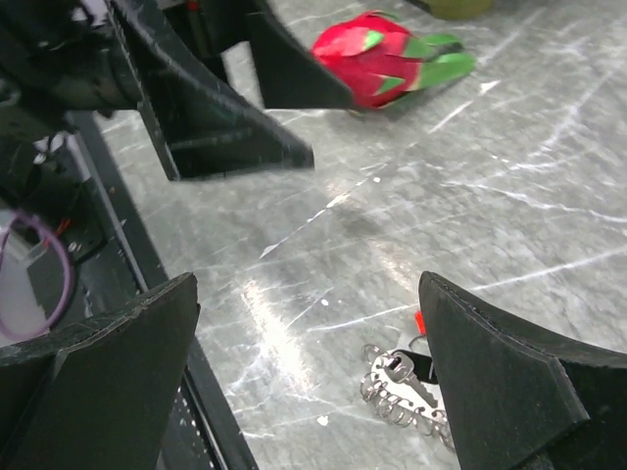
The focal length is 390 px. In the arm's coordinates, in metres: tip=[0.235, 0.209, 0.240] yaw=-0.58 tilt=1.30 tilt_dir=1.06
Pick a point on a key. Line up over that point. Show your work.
Key: at (399, 369)
Where the gripper would land: (383, 350)
Gap right in the image ≈ 0.014 m
Gap up in the image ≈ -0.017 m
Image right, in the arm's axes = (cos(yaw), sin(yaw)) = (cos(-0.58), sin(-0.58)) = (0.836, -0.548)
Image up, in the arm's axes = (-sin(yaw), cos(yaw)) = (0.548, 0.836)
Move = gap right × image right + gap up × image up = 0.014 × (0.836, -0.548) + (-0.017) × (0.548, 0.836) = (0.002, -0.022) m
New position = tip + move = (0.235, 0.209) + (0.002, -0.022) = (0.237, 0.187) m
Length of the move = √(0.002² + (-0.022)²) = 0.022 m
Lined up before moving (within 0.02 m)? 0.022 ≥ 0.02, so no
